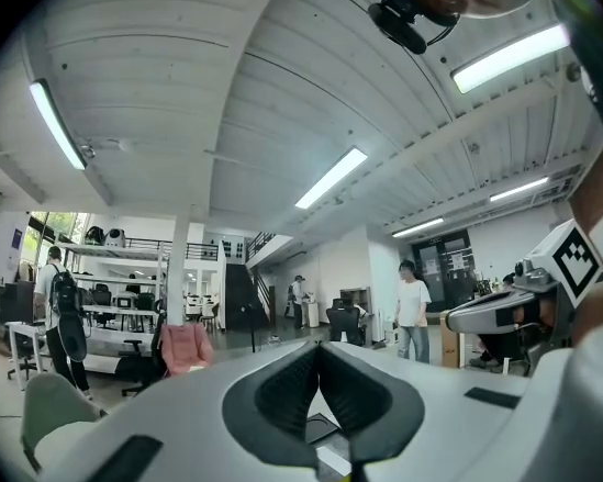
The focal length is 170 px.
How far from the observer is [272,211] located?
3.275m

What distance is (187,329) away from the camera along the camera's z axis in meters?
1.925

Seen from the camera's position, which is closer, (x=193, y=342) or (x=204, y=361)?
(x=204, y=361)

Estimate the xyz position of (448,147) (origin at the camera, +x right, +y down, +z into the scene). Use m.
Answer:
(1.872, -1.288, 1.576)

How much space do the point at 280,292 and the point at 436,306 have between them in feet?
17.488

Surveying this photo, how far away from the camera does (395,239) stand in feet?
14.362

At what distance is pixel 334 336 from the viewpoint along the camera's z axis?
7.943 feet

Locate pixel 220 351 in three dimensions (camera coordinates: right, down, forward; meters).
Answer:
(-1.491, 1.929, 2.451)

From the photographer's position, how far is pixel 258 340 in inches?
121.16

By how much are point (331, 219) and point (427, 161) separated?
219.9cm

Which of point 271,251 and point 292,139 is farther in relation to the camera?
point 271,251

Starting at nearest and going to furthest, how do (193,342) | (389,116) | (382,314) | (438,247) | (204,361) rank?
(389,116) → (204,361) → (193,342) → (382,314) → (438,247)

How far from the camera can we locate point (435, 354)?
1.907m

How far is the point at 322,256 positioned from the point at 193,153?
392.0cm

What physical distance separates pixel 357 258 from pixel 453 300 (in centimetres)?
334.8

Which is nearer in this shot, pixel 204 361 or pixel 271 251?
pixel 204 361

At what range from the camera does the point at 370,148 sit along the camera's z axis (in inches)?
72.13

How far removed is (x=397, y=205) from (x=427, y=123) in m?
1.940

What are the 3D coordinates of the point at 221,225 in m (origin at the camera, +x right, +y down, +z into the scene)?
(-1.533, -0.311, 3.069)

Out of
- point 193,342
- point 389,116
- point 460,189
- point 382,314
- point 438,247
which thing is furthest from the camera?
point 438,247

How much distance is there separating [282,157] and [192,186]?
150.5cm

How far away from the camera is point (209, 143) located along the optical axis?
149.9 centimetres

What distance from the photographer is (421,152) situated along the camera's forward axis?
5.305 ft
